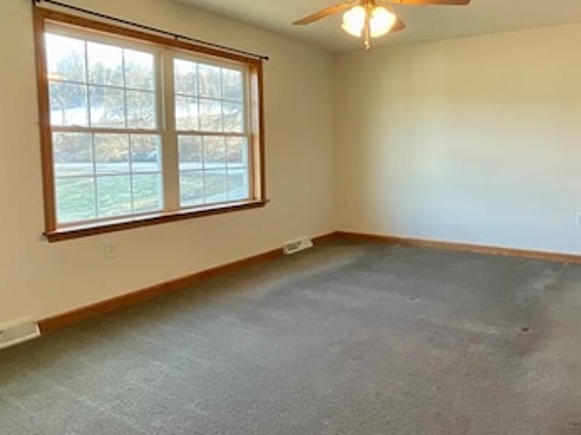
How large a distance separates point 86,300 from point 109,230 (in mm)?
505

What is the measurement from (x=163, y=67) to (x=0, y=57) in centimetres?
115

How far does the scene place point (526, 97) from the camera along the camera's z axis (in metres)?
4.35

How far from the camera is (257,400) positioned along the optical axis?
2379mm

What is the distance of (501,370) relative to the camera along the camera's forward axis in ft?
7.83

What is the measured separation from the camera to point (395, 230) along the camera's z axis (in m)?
5.61

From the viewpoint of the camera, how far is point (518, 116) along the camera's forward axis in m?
4.43

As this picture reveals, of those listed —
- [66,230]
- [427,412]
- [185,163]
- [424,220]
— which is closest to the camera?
[427,412]

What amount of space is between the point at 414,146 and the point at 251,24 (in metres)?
2.20

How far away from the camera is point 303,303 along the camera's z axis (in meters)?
3.66

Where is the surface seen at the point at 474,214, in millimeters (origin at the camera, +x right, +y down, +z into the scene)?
(2043, -27, 4902)

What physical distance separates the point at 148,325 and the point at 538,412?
249cm

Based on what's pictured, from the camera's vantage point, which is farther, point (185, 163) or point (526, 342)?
point (185, 163)

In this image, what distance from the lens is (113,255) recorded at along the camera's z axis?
3.81 meters

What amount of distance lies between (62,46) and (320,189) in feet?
10.2

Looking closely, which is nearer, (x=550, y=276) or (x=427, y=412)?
(x=427, y=412)

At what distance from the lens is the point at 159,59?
4008mm

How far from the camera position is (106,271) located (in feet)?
12.5

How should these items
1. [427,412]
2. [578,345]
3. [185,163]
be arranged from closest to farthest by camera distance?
[427,412], [578,345], [185,163]

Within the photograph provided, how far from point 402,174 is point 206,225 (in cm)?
233

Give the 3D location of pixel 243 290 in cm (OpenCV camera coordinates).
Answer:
(-34, 58, 408)

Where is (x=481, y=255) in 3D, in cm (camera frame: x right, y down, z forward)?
(205, 40, 477)

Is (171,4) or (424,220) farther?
(424,220)
